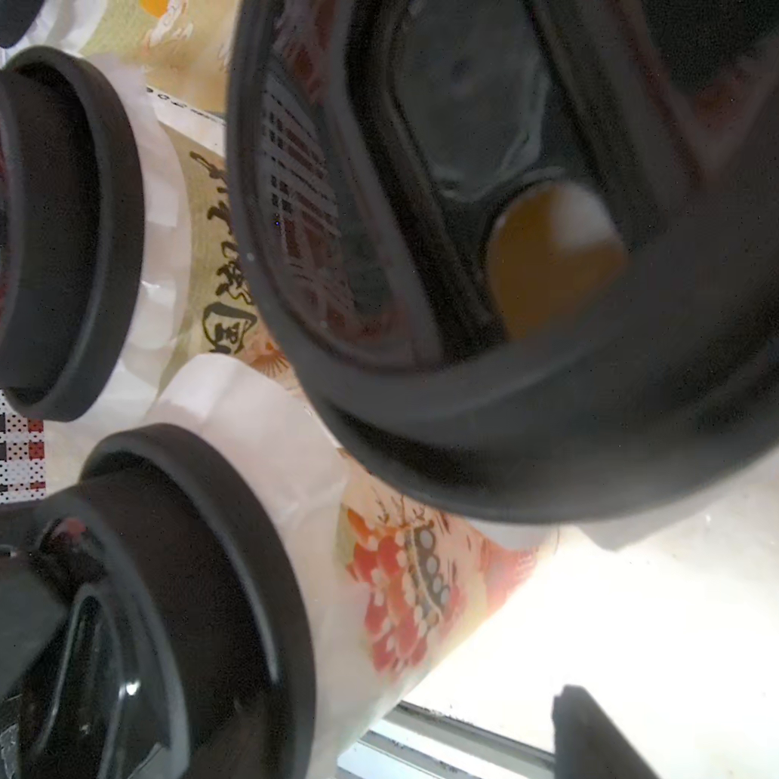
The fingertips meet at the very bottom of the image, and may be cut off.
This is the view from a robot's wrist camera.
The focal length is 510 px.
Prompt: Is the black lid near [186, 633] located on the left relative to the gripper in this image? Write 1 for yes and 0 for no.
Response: 1

